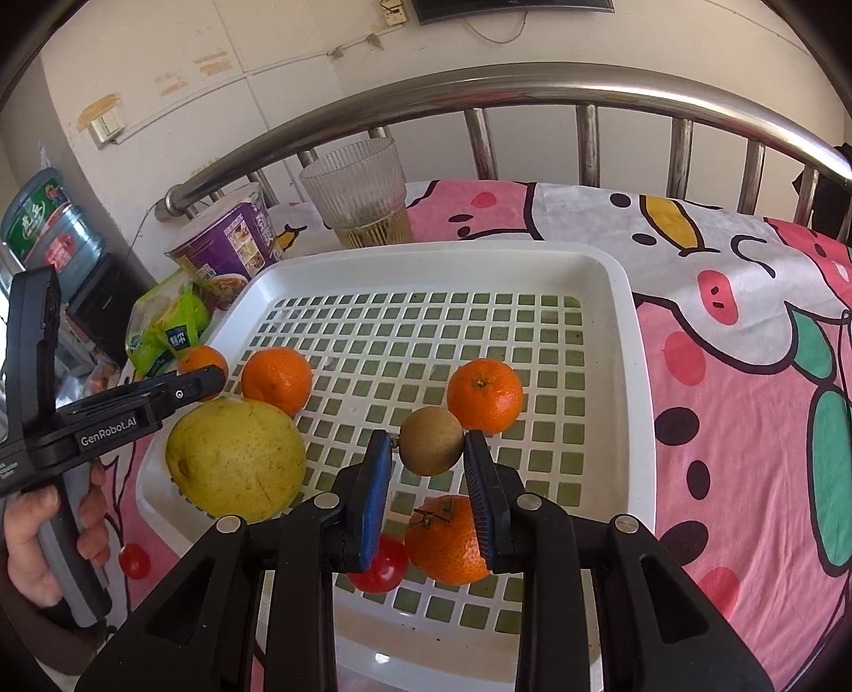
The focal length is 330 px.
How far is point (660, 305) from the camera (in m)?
0.187
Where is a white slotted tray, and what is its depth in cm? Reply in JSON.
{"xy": [383, 323], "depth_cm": 23.0}
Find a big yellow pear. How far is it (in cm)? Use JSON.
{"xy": [235, 455], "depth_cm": 11.8}
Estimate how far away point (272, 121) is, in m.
0.881
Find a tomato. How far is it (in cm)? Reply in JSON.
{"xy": [388, 566], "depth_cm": 11.0}
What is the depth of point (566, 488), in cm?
13.2
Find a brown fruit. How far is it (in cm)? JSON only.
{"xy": [430, 433], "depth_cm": 11.2}
